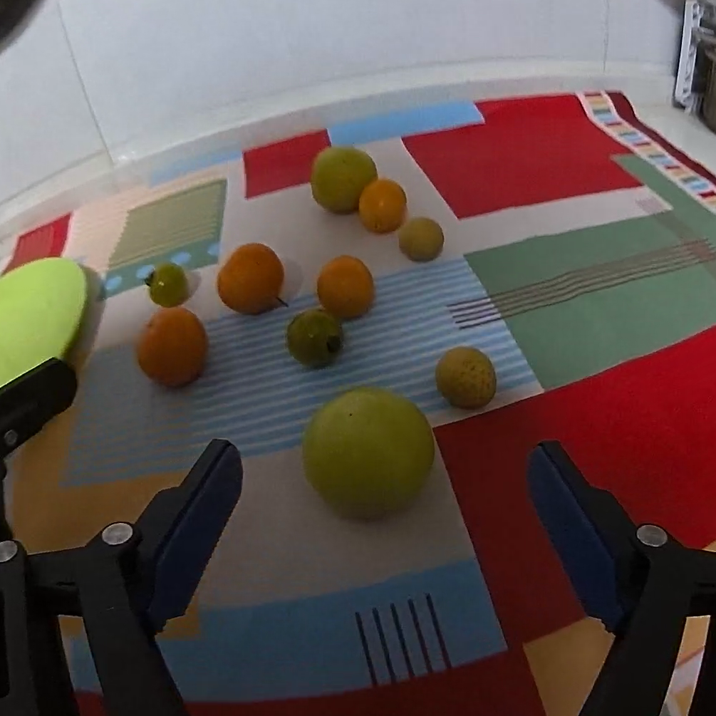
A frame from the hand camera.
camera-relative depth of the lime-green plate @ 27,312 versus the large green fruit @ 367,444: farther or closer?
Farther.
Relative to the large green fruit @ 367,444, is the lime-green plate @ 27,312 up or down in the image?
Up.
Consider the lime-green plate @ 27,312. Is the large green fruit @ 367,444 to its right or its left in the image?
Right.
